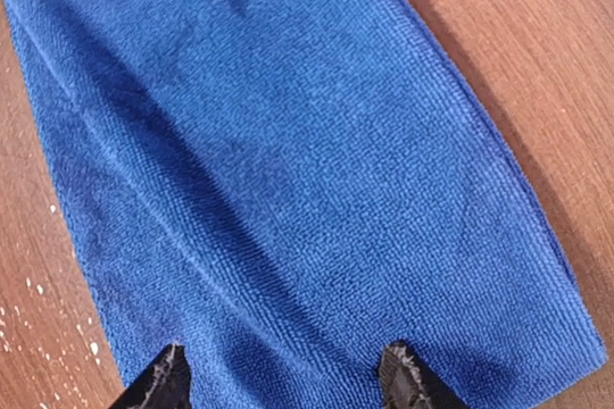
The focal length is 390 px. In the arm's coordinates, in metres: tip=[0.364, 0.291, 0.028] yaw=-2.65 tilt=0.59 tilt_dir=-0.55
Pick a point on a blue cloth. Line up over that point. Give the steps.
Blue cloth: at (292, 191)
Where the gripper would land: (296, 350)
Error right in the image ≈ -0.001 m
Error up in the image ≈ 0.046 m
Image right, in the arm's axes = (cos(yaw), sin(yaw)) = (cos(-2.65), sin(-2.65)) = (-0.882, -0.472)
Image up, in the arm's axes = (-sin(yaw), cos(yaw)) = (0.472, -0.882)
Move = error right × image right + error up × image up = -0.001 × (-0.882, -0.472) + 0.046 × (0.472, -0.882) = (0.023, -0.040) m
New position = tip + move = (0.364, 0.291) + (0.023, -0.040) = (0.387, 0.251) m
Distance to move = √(0.023² + (-0.040)²) = 0.046 m
Lined up before the move (within 0.02 m)? 0.046 ≥ 0.02, so no
